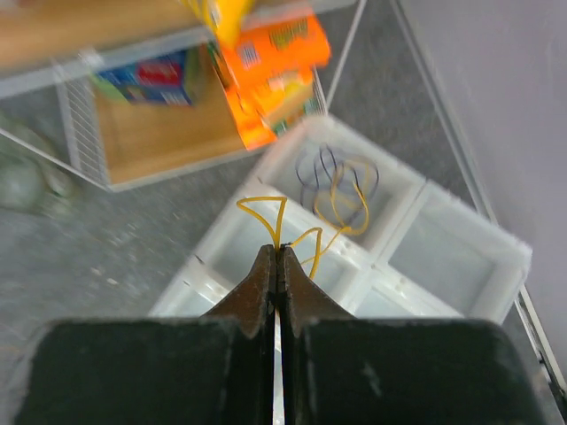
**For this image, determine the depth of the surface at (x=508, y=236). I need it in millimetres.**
393 mm

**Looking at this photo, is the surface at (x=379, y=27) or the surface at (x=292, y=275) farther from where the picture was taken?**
the surface at (x=379, y=27)

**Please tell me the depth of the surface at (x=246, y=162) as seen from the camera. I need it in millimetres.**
478 mm

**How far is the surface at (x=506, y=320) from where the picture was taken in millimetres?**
453 mm

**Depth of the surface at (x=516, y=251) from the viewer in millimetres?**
396 mm

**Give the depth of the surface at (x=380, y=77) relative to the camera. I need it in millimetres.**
505 mm

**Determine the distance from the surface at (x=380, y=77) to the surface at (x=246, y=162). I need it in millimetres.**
234 mm

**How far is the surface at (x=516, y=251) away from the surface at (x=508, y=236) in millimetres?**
20 mm

